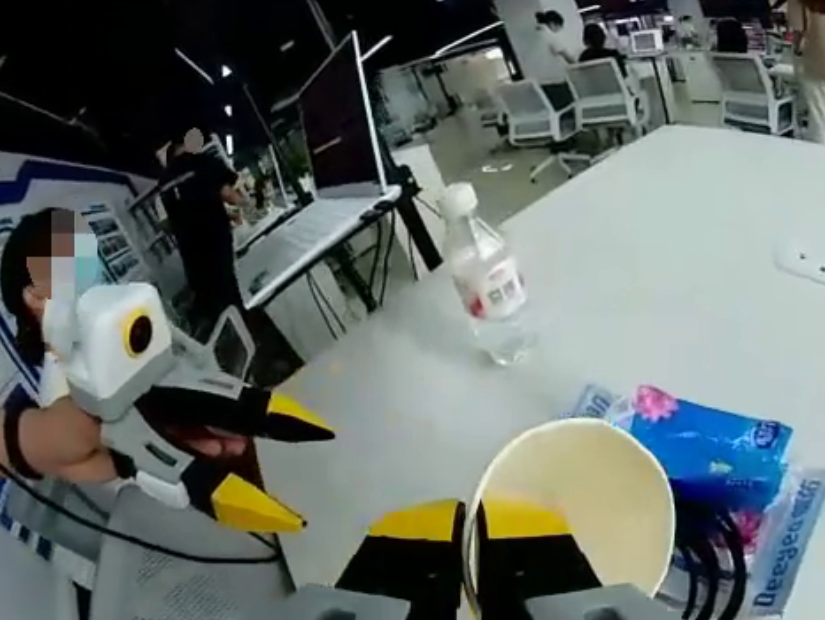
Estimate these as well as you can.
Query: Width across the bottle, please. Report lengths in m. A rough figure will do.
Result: 0.05 m
